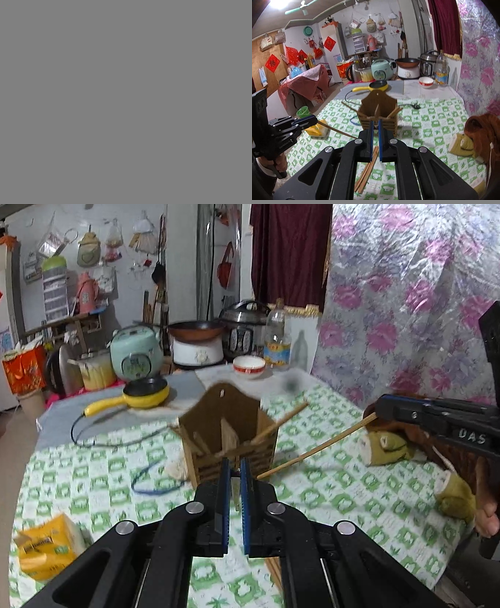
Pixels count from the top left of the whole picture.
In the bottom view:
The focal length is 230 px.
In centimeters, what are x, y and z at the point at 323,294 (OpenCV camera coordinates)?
(28.2, -42.0, 74.1)

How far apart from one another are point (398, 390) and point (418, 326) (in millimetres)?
218

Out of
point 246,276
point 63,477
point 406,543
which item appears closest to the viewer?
point 406,543

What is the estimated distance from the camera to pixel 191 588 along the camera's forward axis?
0.753 feet

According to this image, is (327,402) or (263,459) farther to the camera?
(327,402)

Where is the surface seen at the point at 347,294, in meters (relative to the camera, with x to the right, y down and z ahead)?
(0.343, -0.384, 0.654)

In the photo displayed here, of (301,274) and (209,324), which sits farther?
(209,324)

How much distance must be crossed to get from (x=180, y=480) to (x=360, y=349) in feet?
2.298

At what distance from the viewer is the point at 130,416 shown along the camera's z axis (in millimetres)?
585

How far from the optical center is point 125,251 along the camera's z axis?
5.174ft

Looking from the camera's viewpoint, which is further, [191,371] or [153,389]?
[191,371]

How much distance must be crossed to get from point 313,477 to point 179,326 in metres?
0.847

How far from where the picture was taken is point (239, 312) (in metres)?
0.970

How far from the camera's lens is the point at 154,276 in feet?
6.034

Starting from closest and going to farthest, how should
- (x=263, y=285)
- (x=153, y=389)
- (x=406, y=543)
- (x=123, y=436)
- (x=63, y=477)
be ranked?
1. (x=406, y=543)
2. (x=63, y=477)
3. (x=123, y=436)
4. (x=153, y=389)
5. (x=263, y=285)

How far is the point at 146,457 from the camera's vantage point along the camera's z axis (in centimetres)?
44.6

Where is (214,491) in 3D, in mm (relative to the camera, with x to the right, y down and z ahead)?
(-15, 37, 90)

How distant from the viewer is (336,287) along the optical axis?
677mm

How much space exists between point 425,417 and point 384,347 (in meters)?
0.608

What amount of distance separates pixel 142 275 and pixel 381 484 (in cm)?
246.9

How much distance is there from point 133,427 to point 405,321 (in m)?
0.827

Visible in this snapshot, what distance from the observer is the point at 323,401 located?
69.5 cm

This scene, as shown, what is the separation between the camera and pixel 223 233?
74.40 inches
